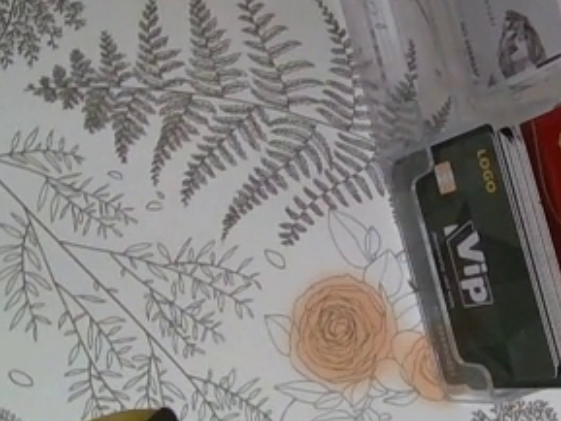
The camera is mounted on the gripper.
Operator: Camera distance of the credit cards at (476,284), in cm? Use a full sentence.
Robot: In camera coordinates, the credit cards at (476,284) has a depth of 26.4cm.
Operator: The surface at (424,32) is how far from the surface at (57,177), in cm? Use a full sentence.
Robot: The surface at (424,32) lies at a distance from the surface at (57,177) of about 15.3cm.
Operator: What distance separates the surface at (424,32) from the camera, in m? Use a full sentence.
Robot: Looking through the camera, the surface at (424,32) is about 0.309m away.
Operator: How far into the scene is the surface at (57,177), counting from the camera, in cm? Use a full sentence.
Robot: The surface at (57,177) sits 27.1cm from the camera.
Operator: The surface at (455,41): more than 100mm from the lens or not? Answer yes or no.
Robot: yes
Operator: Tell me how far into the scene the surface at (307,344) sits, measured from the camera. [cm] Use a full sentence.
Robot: The surface at (307,344) has a depth from the camera of 28.0cm.
